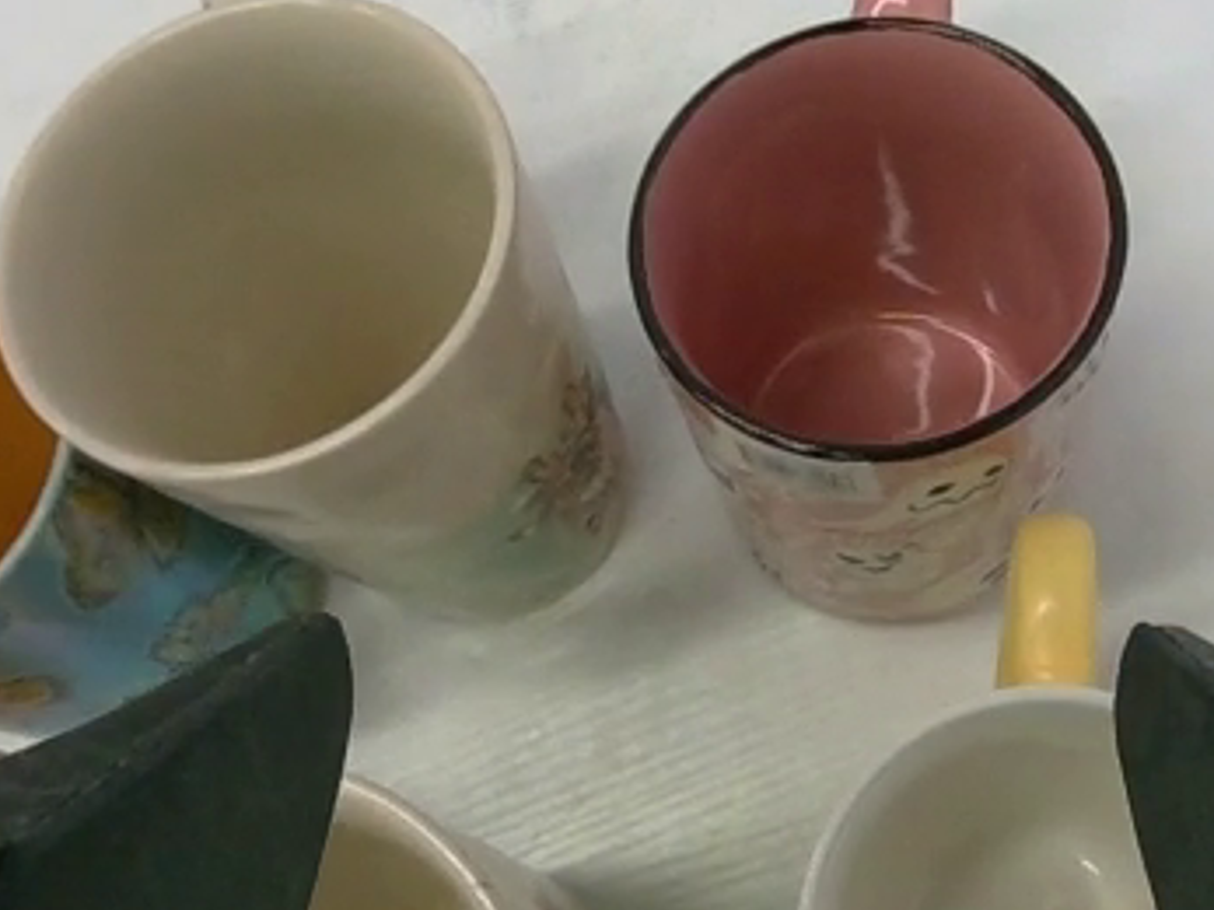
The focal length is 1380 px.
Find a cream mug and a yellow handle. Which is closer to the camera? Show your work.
Cream mug: pixel (281, 292), depth ~ 29.7 cm
Yellow handle: pixel (1051, 635), depth ~ 23.9 cm
Depths: 23.9 < 29.7
Closer to the camera: yellow handle
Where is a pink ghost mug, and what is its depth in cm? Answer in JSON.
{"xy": [879, 215], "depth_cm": 30.2}
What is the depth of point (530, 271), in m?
0.23
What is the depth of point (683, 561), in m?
0.34
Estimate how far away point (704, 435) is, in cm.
24.6
